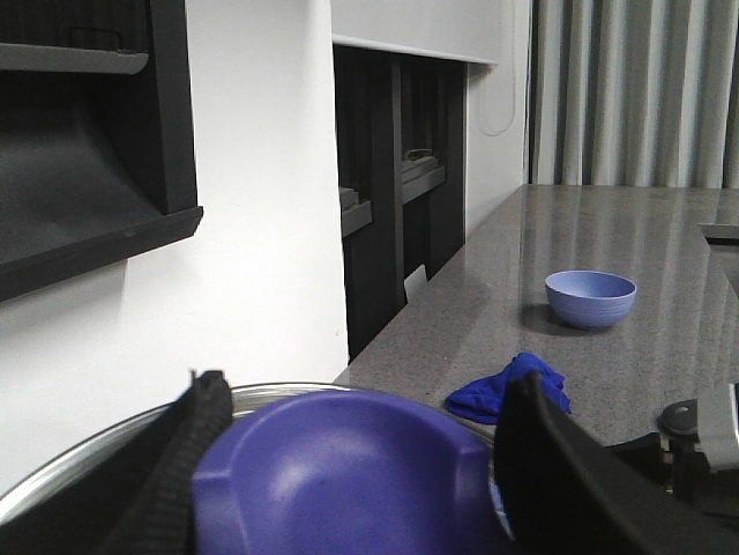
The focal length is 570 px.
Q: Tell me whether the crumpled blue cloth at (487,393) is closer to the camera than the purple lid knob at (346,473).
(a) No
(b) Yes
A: a
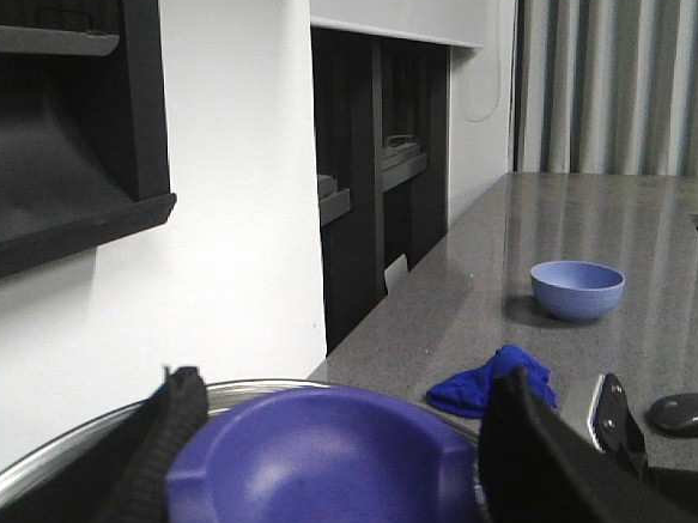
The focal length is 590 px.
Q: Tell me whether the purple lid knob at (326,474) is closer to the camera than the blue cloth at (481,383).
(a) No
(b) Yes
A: b
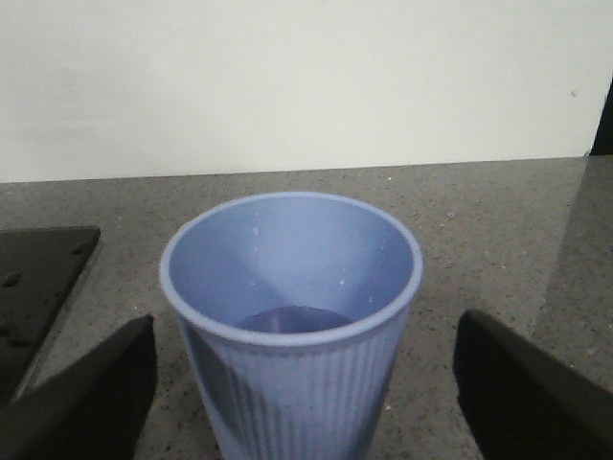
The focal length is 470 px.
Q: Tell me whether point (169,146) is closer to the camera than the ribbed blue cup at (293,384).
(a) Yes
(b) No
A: b
